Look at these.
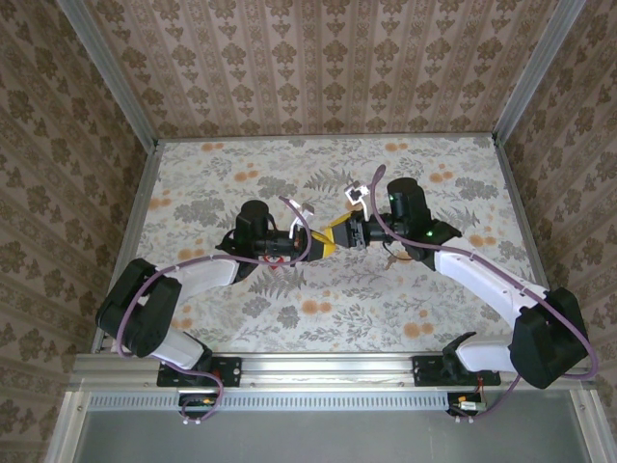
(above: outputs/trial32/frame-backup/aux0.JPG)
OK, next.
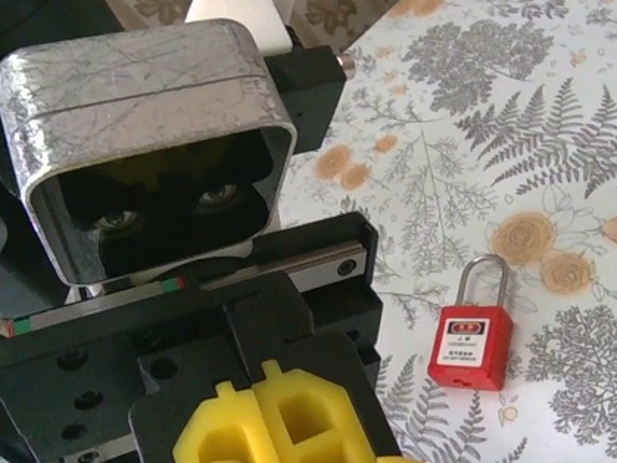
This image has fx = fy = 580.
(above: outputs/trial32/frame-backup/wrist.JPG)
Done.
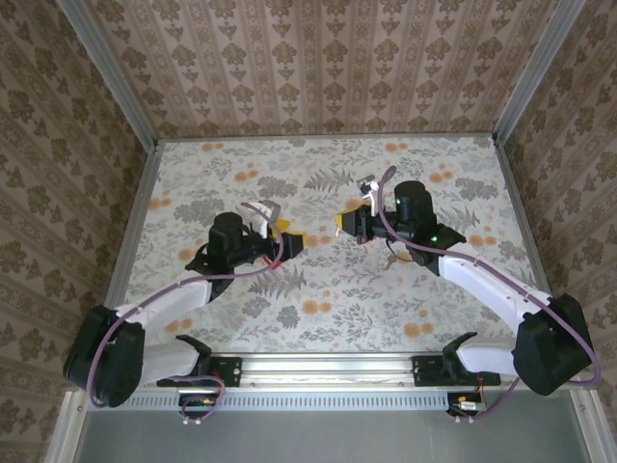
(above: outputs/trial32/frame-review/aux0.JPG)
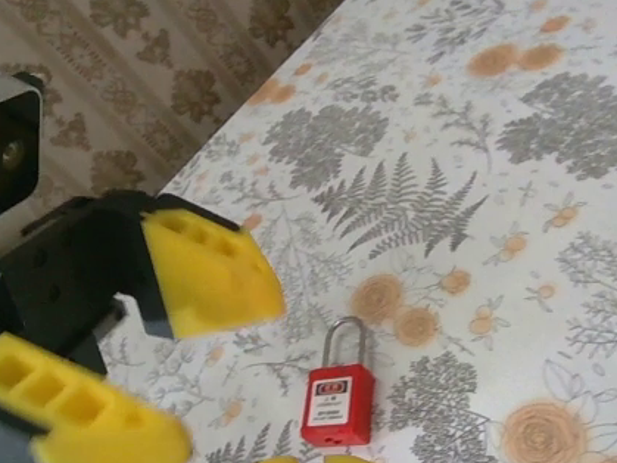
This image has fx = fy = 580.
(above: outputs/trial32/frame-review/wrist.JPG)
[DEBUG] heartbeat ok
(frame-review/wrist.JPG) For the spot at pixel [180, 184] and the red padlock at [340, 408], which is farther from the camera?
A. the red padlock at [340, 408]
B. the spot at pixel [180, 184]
B
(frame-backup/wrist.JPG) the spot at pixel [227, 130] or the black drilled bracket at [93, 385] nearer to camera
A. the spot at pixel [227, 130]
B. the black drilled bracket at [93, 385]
A
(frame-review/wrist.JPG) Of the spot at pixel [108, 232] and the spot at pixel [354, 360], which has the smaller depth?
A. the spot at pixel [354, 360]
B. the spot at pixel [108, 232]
B
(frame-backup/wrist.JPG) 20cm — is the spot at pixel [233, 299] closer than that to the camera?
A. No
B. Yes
B
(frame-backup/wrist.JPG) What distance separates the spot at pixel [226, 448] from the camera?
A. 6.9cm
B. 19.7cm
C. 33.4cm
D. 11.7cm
D
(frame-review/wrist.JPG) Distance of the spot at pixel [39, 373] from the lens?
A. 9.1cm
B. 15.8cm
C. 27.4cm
B
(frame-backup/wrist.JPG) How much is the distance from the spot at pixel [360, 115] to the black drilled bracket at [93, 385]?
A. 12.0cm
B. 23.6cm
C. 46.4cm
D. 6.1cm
C
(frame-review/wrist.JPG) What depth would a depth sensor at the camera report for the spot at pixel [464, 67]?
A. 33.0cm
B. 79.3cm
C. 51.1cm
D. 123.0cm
C
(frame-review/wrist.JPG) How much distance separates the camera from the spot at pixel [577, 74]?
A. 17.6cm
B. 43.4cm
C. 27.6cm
B
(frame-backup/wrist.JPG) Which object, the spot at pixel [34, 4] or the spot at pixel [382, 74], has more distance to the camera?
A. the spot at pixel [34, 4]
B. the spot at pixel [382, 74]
B
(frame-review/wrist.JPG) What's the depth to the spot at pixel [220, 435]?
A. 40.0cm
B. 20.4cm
A
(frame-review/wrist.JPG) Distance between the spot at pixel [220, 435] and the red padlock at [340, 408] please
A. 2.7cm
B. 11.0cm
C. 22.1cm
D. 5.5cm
B
